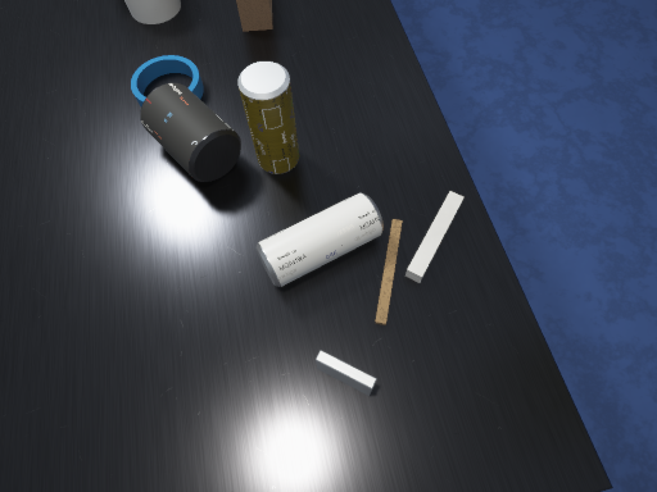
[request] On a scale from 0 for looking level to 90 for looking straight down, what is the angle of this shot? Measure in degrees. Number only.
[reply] 64
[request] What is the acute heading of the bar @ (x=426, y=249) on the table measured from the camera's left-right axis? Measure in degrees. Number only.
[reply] 60
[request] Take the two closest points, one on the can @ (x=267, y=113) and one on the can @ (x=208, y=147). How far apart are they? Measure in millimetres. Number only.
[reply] 15
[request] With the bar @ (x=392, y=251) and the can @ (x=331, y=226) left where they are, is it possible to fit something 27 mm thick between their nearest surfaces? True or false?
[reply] False
